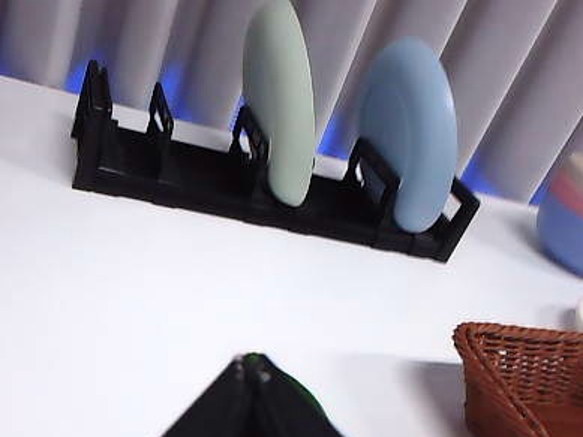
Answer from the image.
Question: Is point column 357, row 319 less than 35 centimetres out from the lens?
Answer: no

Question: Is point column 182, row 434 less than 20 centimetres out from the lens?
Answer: yes

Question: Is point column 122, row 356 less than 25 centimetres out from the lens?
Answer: no

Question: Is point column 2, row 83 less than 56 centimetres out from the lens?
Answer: no

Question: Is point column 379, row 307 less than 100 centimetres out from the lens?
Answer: yes

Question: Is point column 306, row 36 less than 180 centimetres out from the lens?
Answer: yes

